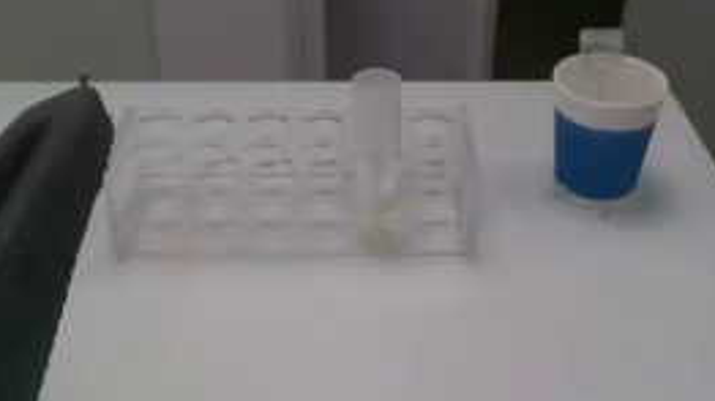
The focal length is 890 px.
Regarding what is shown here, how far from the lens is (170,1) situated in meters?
1.479

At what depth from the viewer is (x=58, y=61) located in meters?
1.587

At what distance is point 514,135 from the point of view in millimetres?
712

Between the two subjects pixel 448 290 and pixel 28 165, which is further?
pixel 448 290

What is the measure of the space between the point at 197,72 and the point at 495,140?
0.896 meters

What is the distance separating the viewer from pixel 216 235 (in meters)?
0.598

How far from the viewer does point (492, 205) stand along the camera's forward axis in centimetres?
63.4

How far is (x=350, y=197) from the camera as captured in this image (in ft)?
1.928

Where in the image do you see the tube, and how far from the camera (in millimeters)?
(380, 156), 564 millimeters

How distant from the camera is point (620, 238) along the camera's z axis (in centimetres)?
60.2

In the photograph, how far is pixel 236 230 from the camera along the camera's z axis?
0.599 meters

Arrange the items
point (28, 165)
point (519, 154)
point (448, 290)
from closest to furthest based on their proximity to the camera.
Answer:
point (28, 165) → point (448, 290) → point (519, 154)

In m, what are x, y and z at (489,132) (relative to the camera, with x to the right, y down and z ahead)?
(0.108, -0.056, 0.716)

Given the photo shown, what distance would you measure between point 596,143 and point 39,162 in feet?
1.751

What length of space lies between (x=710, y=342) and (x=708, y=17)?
130.2 centimetres

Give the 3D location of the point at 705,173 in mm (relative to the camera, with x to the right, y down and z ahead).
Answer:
(264, -21, 665)

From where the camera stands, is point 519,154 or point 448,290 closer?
point 448,290

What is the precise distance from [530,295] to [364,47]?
1.009 metres
